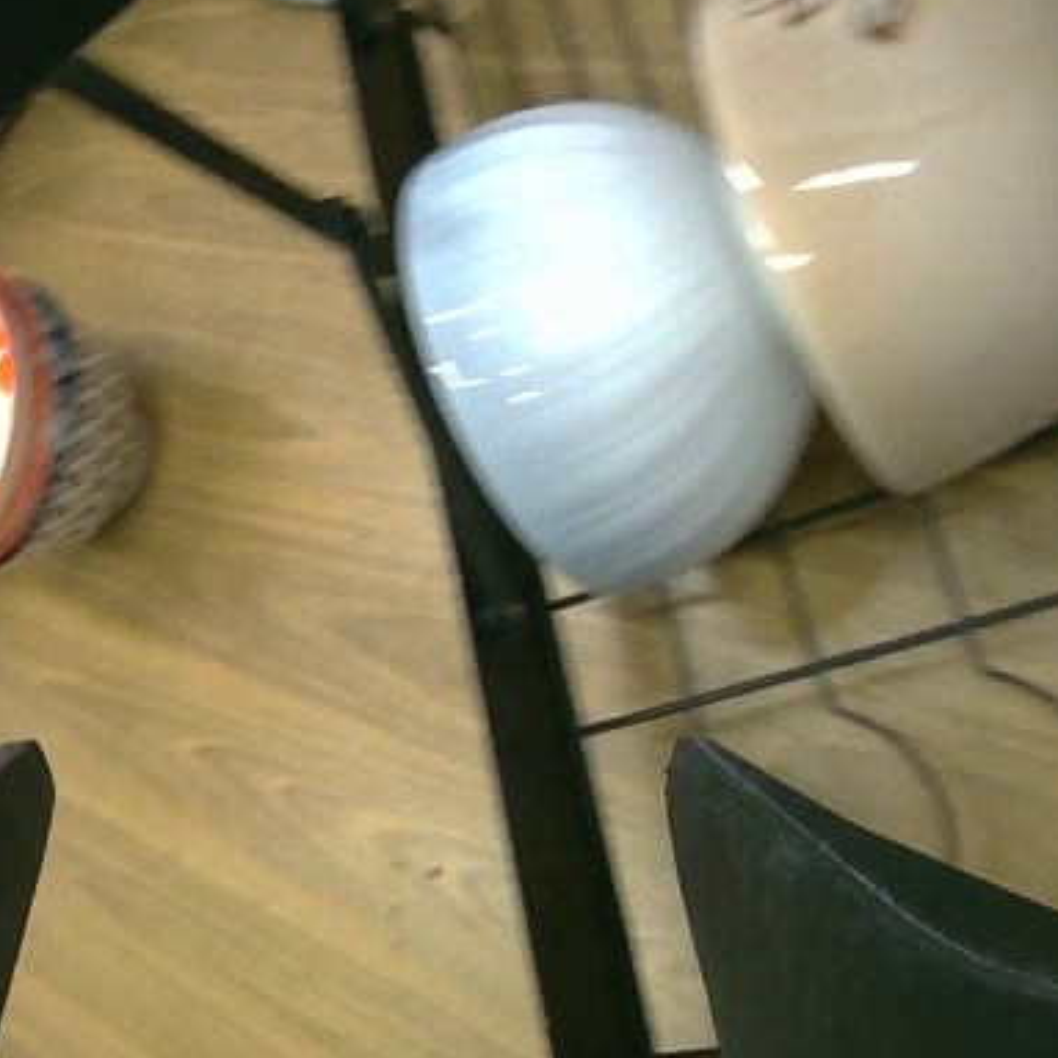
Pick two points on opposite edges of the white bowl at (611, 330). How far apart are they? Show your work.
True span ≈ 10.6 cm
Opposite edges: (509, 116), (695, 565)
Span in the image = √((695 - 509)² + (565 - 116)²) = 486 px
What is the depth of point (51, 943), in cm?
46.6
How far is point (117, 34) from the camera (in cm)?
48.9
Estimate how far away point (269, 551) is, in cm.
41.2
